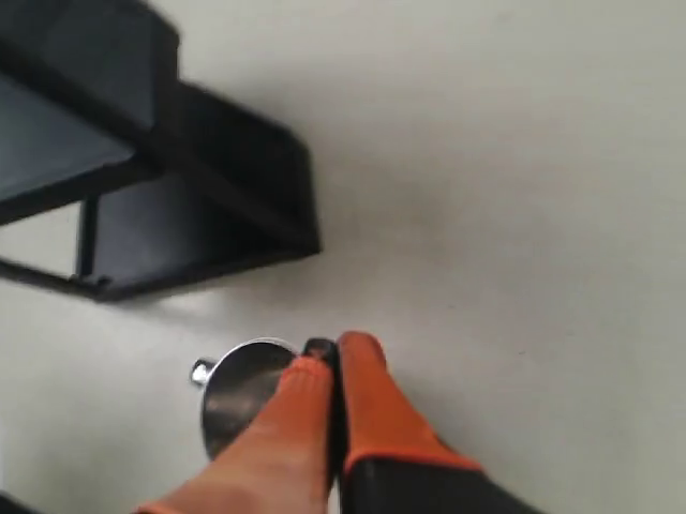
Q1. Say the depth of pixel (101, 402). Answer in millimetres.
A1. 459

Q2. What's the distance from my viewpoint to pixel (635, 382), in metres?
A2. 0.299

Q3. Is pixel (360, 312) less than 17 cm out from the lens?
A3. No.

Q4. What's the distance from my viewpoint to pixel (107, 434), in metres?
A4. 0.445

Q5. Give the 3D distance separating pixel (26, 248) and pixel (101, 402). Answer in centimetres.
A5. 22.1

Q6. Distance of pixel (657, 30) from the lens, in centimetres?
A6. 36.5

